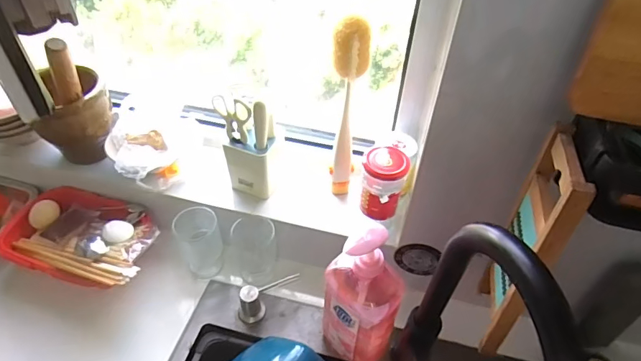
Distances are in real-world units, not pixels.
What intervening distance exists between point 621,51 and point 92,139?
28.39 inches

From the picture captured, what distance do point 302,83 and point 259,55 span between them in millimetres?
96

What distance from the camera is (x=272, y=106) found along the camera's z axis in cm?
85.0

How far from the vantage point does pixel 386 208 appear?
24.54 inches

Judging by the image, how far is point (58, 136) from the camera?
2.355 feet

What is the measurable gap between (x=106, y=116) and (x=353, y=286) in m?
0.51

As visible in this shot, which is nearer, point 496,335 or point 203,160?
point 496,335

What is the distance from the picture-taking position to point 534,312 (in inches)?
12.20

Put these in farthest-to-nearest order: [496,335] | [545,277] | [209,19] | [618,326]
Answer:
[209,19], [618,326], [496,335], [545,277]

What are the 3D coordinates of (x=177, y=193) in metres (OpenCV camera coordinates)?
(-0.241, 0.023, 0.738)

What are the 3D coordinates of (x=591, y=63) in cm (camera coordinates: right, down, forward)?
(21.3, -9.2, 33.8)

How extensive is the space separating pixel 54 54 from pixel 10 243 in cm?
32.7

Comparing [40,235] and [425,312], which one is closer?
[425,312]

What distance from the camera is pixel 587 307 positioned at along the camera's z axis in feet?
2.08

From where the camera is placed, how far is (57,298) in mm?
718

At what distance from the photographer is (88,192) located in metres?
0.78

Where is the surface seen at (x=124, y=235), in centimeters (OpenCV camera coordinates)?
(-30.6, 8.6, 68.9)

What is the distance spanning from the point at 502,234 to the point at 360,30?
0.949 ft

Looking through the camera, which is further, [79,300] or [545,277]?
[79,300]

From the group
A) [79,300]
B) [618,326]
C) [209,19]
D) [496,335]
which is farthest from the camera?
[209,19]

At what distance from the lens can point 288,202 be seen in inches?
28.83

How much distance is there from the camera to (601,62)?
0.33 meters

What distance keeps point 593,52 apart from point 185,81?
670 millimetres
